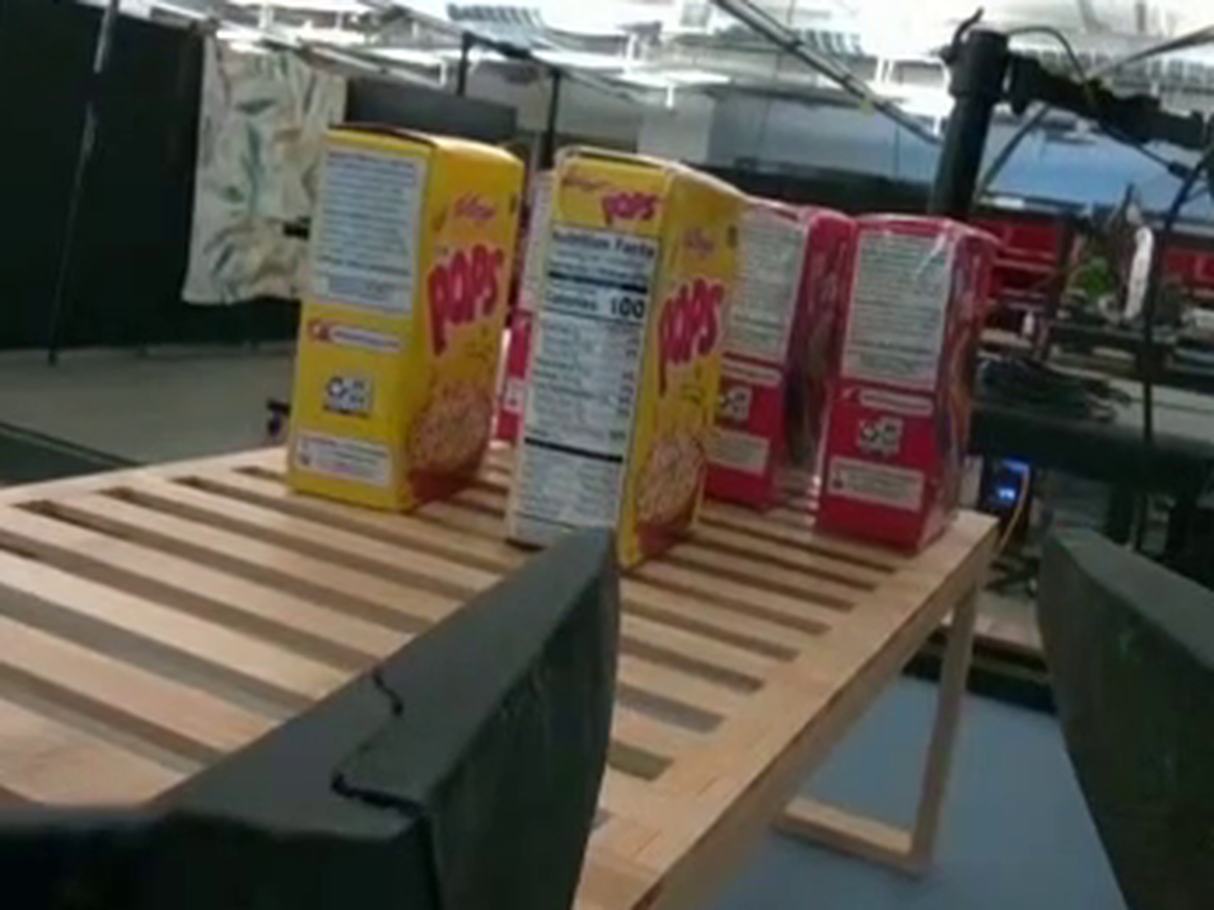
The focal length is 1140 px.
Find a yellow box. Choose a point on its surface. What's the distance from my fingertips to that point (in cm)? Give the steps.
Where the fingertips would meet: at (836, 576), depth ≈ 11.0 cm
Yellow box: at (414, 229), depth ≈ 35.9 cm
Forward = object depth − fingertip depth = 35.9 − 11.0 = 24.9 cm
Right of the fingertips ≈ -11.0 cm
Down from the fingertips ≈ -6.6 cm
Total distance = √(forward² + right² + down²) = √(24.9² + (-11.0)² + (-6.6)²) = 28.0 cm
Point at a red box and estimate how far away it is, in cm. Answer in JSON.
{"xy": [918, 267], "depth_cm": 41.4}
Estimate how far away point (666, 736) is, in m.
0.234
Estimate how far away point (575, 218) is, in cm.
33.5
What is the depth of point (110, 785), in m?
0.185
